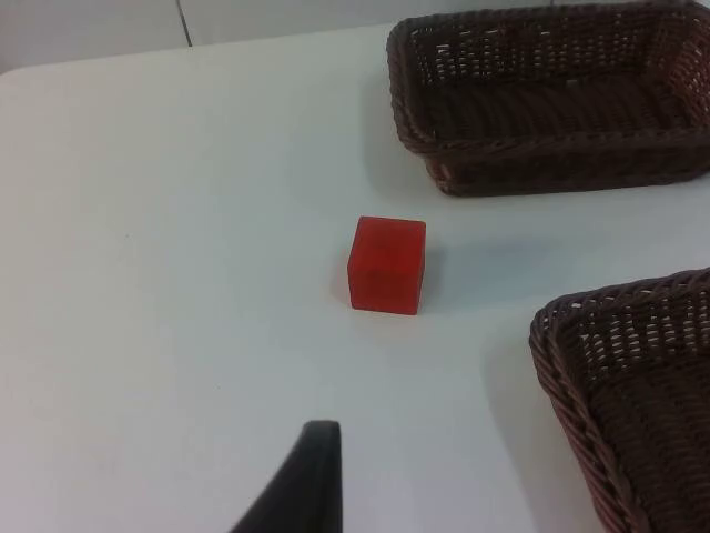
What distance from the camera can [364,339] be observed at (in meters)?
0.477

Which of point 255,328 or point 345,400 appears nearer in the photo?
point 345,400

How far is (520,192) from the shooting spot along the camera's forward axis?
1.820ft

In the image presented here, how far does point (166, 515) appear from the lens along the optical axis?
0.405m

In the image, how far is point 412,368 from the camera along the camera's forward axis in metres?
0.460

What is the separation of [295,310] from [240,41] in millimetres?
379

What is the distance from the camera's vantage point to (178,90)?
68.6 centimetres

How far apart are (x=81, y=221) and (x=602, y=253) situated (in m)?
0.419

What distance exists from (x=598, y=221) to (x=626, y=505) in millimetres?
265

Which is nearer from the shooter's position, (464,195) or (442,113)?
(464,195)

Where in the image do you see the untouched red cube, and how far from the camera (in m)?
(386, 264), 0.457 m

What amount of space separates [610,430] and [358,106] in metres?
0.385

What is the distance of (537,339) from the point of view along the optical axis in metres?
0.396

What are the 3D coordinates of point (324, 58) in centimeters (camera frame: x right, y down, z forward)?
(-3.7, -22.9, 71.0)

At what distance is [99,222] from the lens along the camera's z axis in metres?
0.569

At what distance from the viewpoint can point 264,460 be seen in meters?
0.423

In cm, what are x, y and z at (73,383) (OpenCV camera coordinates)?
(-19.5, 7.1, 46.7)
